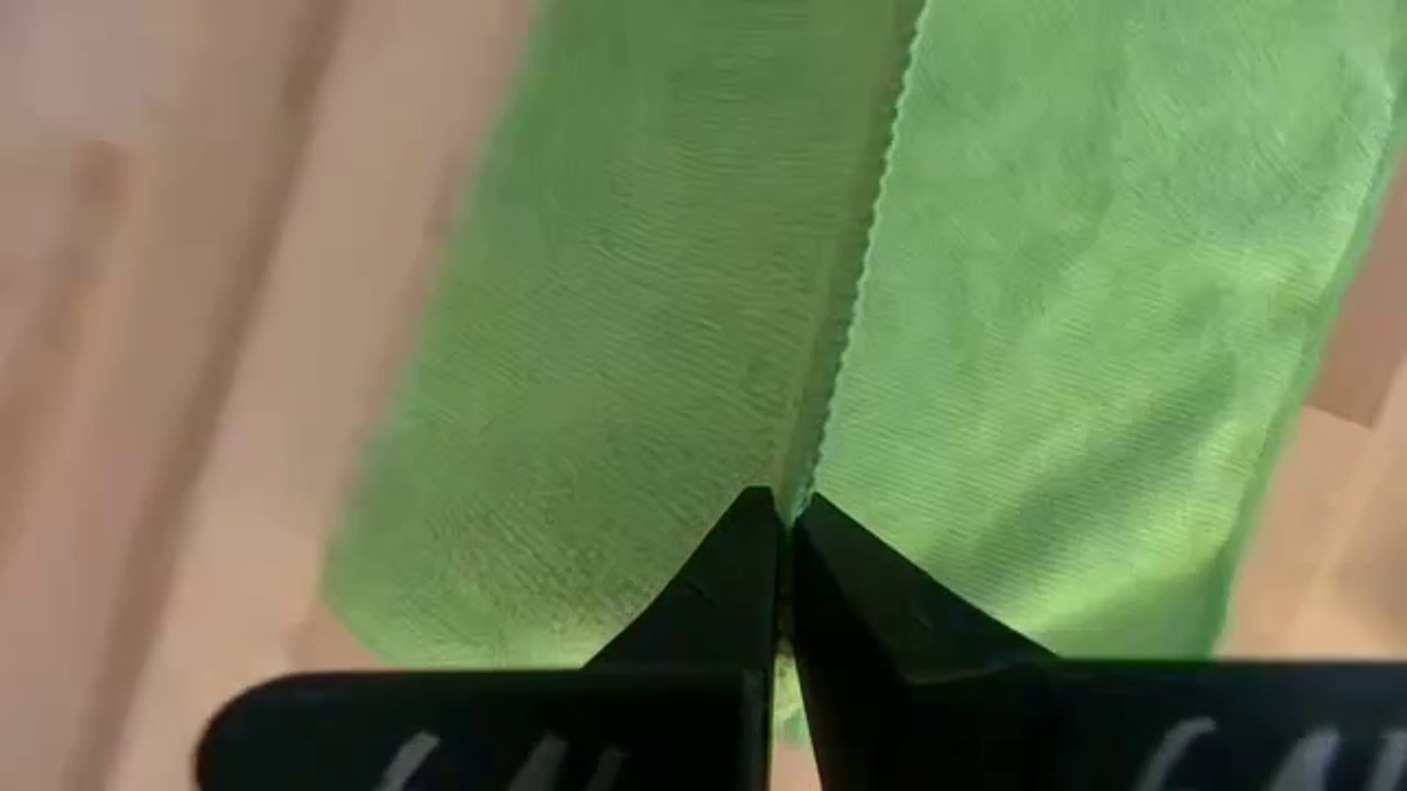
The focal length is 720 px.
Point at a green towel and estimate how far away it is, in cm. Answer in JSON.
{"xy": [1102, 220], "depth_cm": 17.7}
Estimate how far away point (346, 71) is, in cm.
18.9
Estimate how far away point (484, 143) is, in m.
0.191
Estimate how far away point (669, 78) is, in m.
0.178
